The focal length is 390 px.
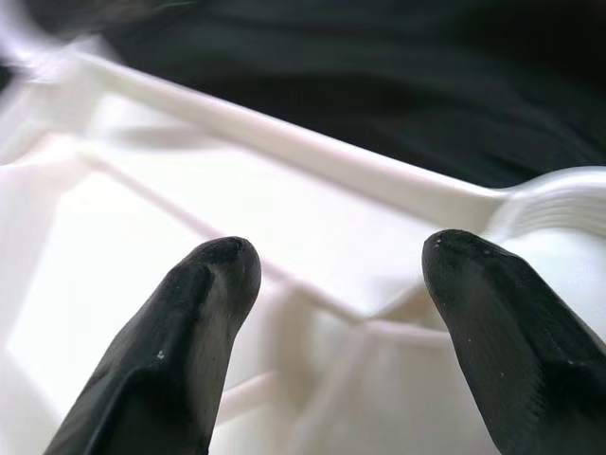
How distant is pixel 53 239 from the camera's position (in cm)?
18.4

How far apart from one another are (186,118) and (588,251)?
0.552 ft

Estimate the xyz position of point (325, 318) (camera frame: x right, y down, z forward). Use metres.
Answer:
(0.005, 0.028, 0.119)

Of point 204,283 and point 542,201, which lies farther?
point 542,201

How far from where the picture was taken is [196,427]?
0.06m

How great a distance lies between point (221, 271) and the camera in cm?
7.8

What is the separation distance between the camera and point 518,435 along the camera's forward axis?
0.06 meters

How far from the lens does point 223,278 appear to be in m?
0.08

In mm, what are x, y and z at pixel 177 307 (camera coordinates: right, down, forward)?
(-22, 13, 64)

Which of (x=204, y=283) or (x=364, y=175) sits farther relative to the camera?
(x=364, y=175)

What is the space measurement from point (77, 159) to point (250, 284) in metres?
0.15

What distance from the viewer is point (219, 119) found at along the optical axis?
0.584ft

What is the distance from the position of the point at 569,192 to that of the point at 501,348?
7.5 centimetres

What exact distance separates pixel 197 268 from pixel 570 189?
110mm

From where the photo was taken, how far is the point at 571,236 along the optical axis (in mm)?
113

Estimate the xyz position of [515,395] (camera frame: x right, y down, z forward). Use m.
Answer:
(0.034, 0.027, 0.062)

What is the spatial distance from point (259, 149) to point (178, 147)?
4.4 centimetres

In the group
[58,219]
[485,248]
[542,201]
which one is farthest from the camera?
[58,219]

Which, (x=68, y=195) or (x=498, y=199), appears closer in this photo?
(x=498, y=199)

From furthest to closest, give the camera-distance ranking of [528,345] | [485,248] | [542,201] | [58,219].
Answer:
1. [58,219]
2. [542,201]
3. [485,248]
4. [528,345]

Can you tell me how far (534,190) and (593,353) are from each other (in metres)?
0.08

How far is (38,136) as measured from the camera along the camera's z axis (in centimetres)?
20.1

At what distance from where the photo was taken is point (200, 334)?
0.205 ft
